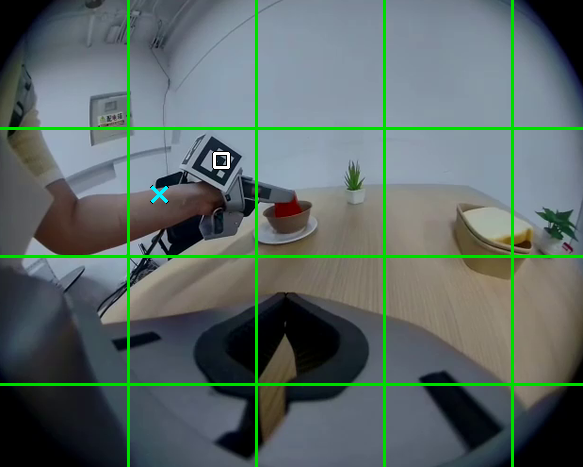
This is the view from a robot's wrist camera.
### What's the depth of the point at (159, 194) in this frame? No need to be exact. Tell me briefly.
Somewhere near 16 cm.

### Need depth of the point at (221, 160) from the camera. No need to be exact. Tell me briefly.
Around 17 cm.

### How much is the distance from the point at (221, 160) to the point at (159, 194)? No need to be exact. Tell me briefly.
About 11 cm.

